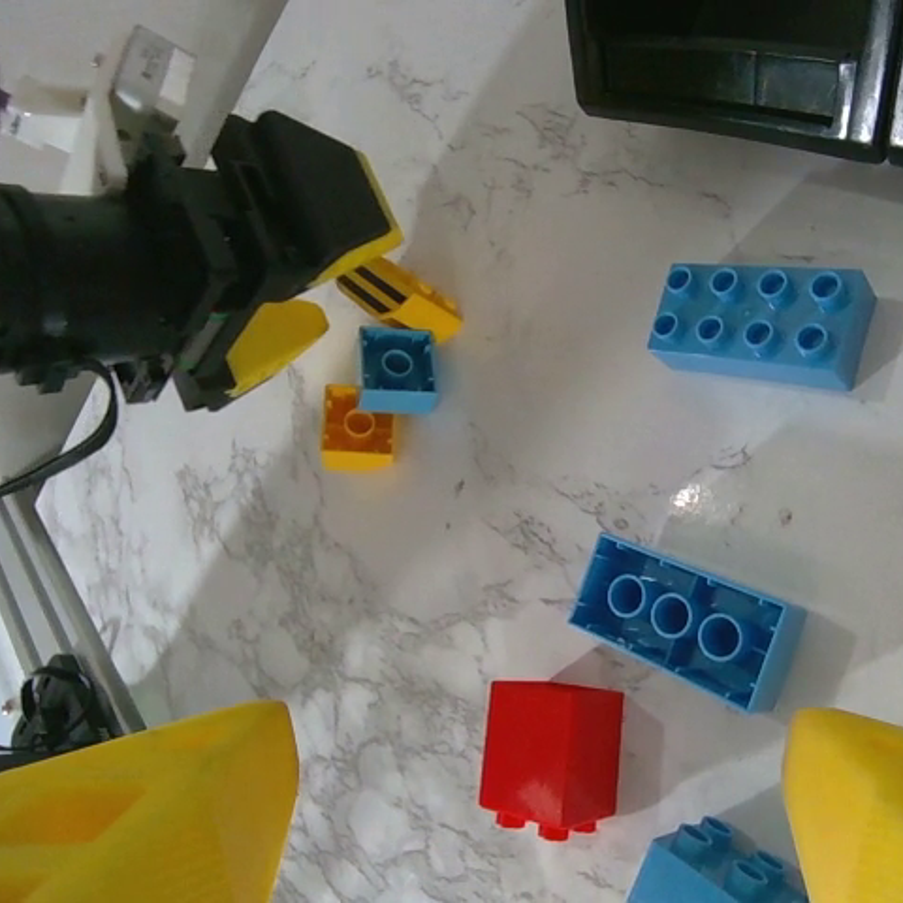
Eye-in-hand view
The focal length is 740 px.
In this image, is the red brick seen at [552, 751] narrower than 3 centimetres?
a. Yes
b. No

b

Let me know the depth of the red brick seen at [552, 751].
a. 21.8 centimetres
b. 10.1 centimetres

a

